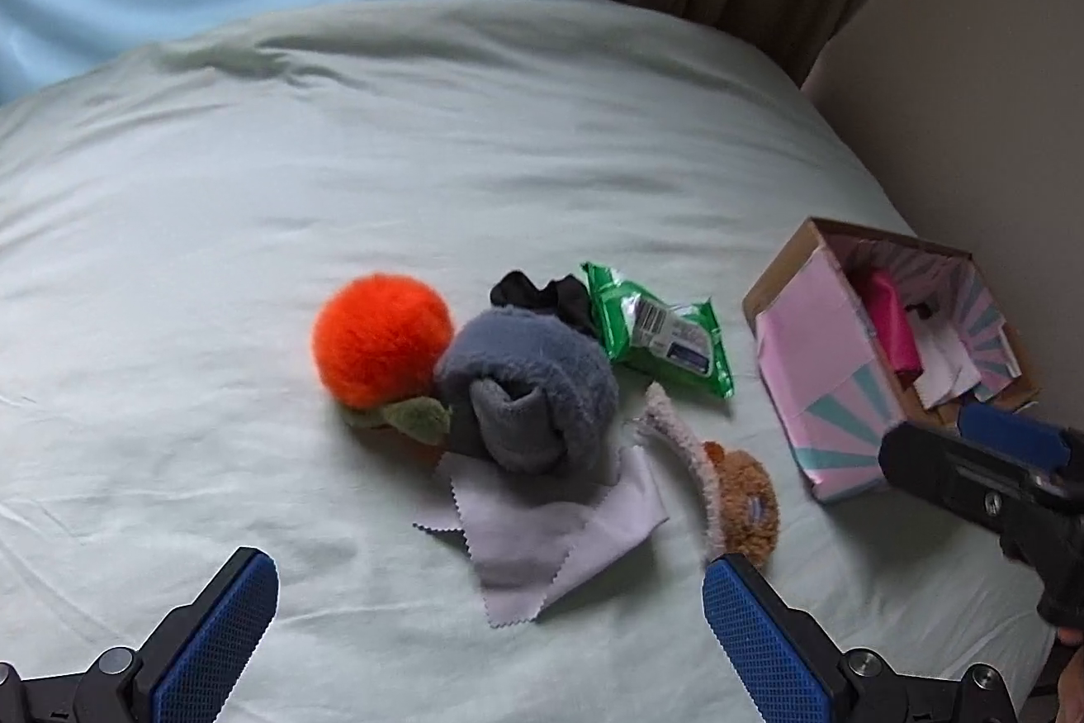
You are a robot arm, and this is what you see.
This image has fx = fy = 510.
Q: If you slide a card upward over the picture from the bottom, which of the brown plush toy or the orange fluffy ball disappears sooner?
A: the brown plush toy
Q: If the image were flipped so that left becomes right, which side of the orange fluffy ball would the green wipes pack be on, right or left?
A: left
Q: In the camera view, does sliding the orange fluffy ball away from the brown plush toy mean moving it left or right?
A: left
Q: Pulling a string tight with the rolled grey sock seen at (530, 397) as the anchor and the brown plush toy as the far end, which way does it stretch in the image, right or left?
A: right
